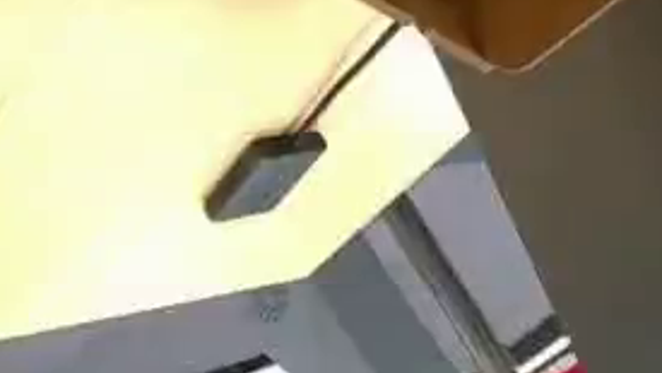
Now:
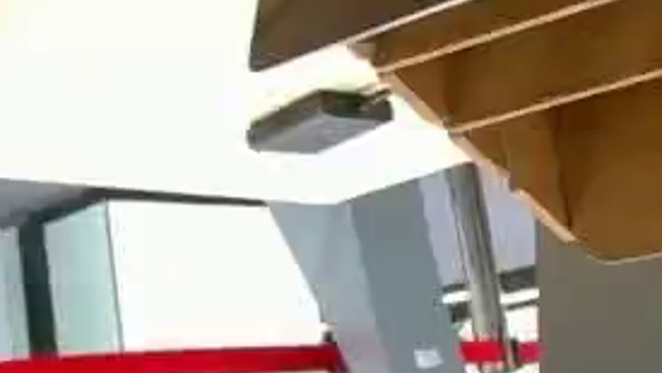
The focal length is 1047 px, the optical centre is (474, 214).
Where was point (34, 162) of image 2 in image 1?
[27, 309]
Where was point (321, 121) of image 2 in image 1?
[263, 171]
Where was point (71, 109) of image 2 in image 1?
[43, 233]
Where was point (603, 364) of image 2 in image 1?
[573, 211]
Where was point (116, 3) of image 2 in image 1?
[50, 94]
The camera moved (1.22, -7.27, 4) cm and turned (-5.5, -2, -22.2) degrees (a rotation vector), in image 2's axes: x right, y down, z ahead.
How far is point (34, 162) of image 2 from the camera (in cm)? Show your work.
Same point in image 1: (27, 309)
Lens distortion: small
Without the rotation = (27, 309) rotated by (5.5, 2, 22.2) degrees = (84, 43)
Parallax in y = 43 - 162 = -119 px
Pixels from centre = 43 - 214 = -171 px
Depth = (focal length · move down - pixels from centre · move ahead) / parallax = (1047 · (-7.27) - (-171) · 4) / (-119) = (-7611.69 - (-684)) / (-119) = -6927.69 / (-119) = 58.2 cm
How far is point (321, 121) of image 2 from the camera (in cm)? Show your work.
Same point in image 1: (263, 171)
Lens distortion: small
Without the rotation = (263, 171) rotated by (5.5, 2, 22.2) degrees = (349, 2)
Parallax in y = 2 - 121 = -119 px
Pixels from centre = 2 - 214 = -212 px
Depth = (focal length · move down - pixels from centre · move ahead) / parallax = (1047 · (-7.27) - (-212) · 4) / (-119) = (-7611.69 - (-848)) / (-119) = -6763.69 / (-119) = 56.8 cm
